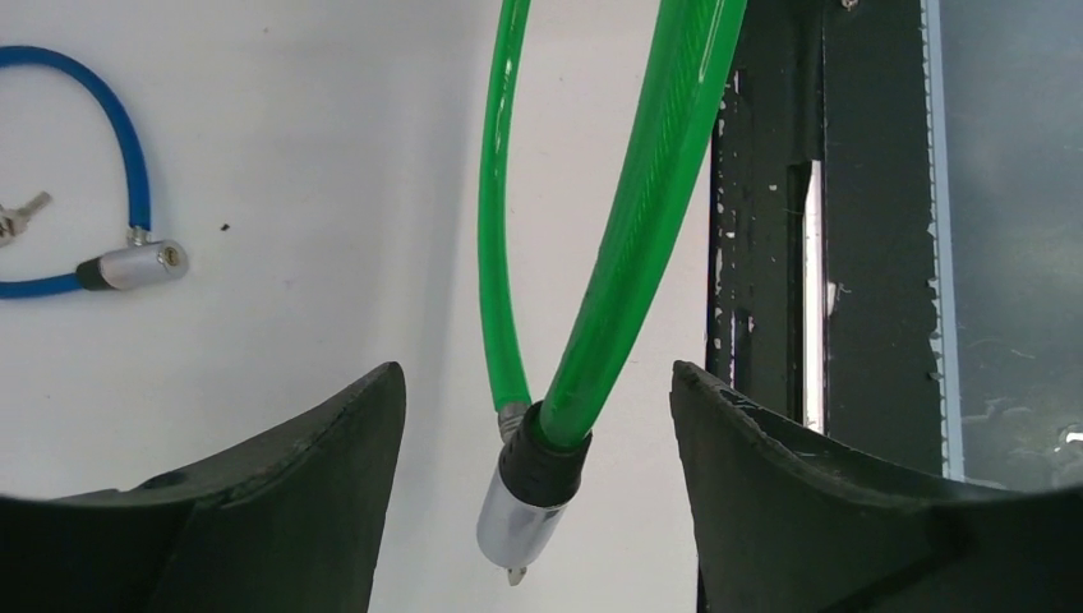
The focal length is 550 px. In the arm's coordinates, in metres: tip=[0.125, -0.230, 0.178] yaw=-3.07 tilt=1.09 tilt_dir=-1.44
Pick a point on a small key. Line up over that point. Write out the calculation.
Small key: pixel (13, 217)
Going straight down, the gripper lands at: (574, 399)
Offset right in the picture ~ -0.382 m
Offset up in the picture ~ 0.126 m
Picture right, in the arm's axes = (cos(yaw), sin(yaw)) = (cos(-3.07), sin(-3.07)) = (-0.997, -0.072)
Picture up, in the arm's axes = (-sin(yaw), cos(yaw)) = (0.072, -0.997)
Move = offset right * picture right + offset up * picture up = -0.382 * (-0.997, -0.072) + 0.126 * (0.072, -0.997) = (0.390, -0.098) m
New position = tip + move = (0.125, -0.230) + (0.390, -0.098) = (0.515, -0.328) m
Distance to move = sqrt(0.390**2 + (-0.098)**2) = 0.402 m
Lined up before the move (within 0.02 m)? 0.402 >= 0.02, so no
